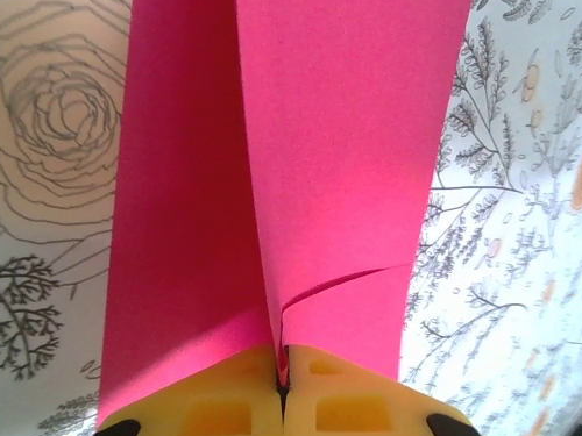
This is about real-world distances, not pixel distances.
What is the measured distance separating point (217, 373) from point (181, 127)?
44 mm

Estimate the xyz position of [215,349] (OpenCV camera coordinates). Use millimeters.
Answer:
(-17, 30, 104)

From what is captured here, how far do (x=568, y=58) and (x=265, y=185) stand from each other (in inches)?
6.26

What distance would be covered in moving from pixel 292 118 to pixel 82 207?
0.152ft

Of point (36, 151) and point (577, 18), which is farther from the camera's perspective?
point (577, 18)

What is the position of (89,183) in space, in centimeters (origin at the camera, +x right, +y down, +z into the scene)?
(-3.4, -0.6, 7.5)

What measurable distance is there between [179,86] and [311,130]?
34 mm

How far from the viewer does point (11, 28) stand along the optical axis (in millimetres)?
61

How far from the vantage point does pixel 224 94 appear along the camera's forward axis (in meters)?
0.085

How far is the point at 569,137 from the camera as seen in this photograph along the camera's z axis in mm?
213

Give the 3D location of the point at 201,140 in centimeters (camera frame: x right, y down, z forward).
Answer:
(-1.7, -1.5, 8.4)

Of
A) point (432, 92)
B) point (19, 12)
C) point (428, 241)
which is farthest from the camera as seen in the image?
point (428, 241)

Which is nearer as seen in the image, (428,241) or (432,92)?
(432,92)

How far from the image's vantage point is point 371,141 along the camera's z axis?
11.7 centimetres

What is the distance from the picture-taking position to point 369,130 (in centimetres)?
11.5

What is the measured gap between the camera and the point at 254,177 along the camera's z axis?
95 mm

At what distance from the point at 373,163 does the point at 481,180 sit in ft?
0.222

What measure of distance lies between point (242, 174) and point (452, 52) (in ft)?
0.256

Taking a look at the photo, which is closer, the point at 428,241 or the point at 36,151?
the point at 36,151

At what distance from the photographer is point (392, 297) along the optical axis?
5.76 inches

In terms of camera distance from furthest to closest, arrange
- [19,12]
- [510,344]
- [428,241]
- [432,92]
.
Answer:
[510,344] > [428,241] > [432,92] > [19,12]

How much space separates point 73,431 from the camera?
3.48 inches

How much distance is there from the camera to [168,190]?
0.083 metres
